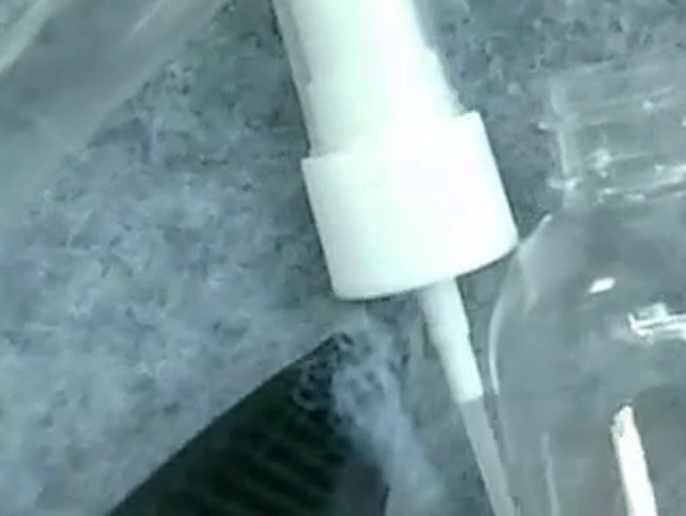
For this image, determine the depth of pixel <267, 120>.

4.8 inches.

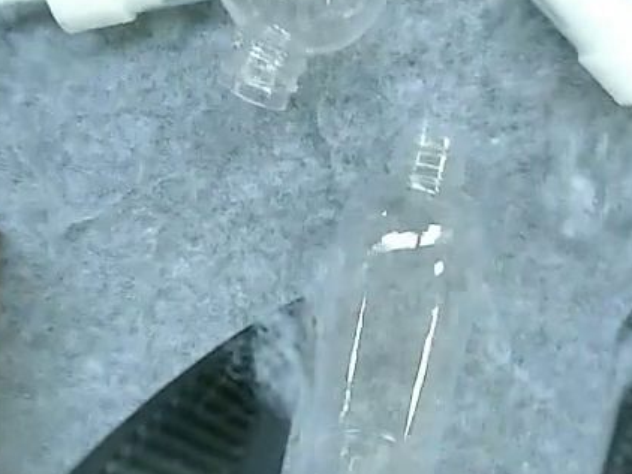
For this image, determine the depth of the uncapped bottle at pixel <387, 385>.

8.6 inches.

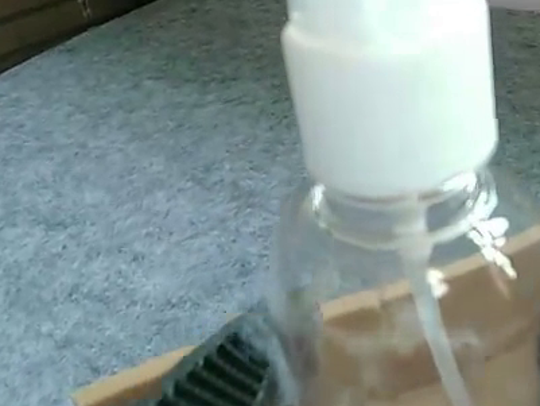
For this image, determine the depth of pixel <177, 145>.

11.2 inches.

